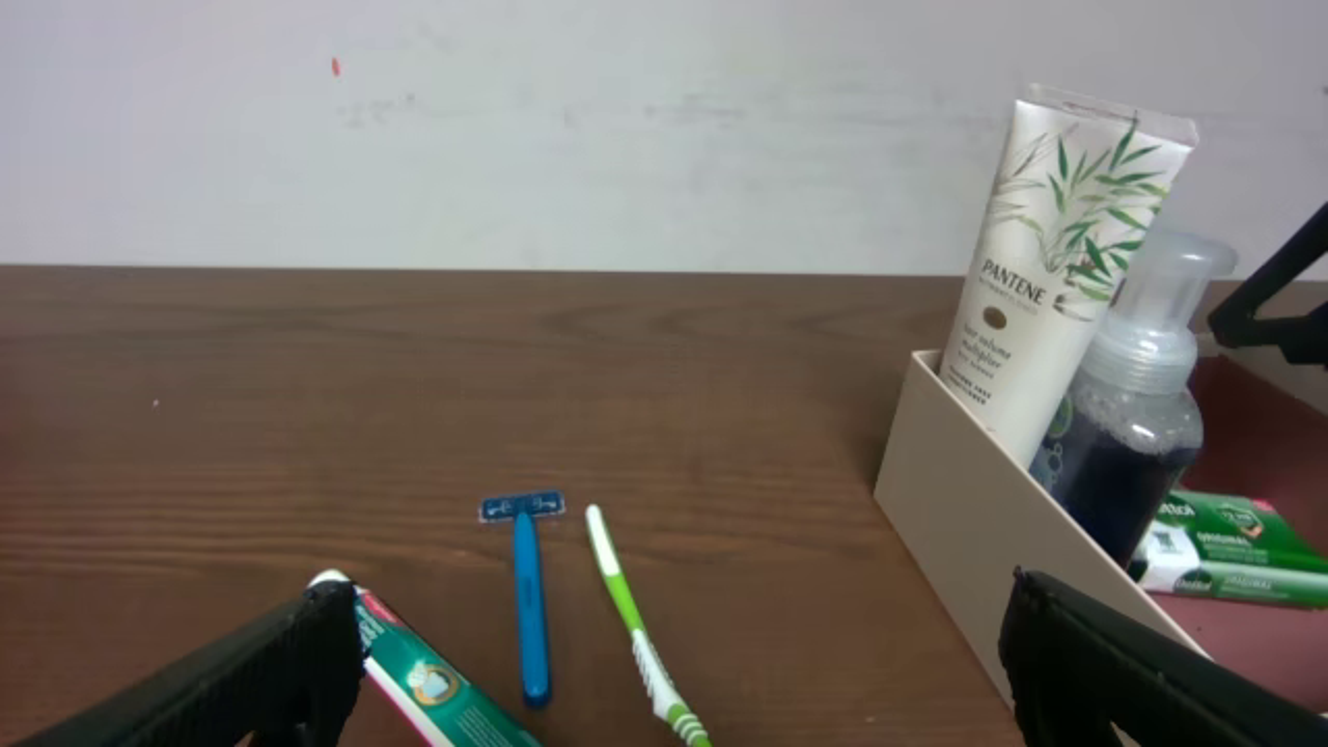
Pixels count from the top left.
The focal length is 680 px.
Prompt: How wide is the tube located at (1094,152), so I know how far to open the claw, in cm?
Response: 5.5 cm

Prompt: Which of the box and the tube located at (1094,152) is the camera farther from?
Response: The box

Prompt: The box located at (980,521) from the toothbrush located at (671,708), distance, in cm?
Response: 14.4 cm

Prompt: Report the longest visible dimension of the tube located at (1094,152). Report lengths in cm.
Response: 12.5 cm

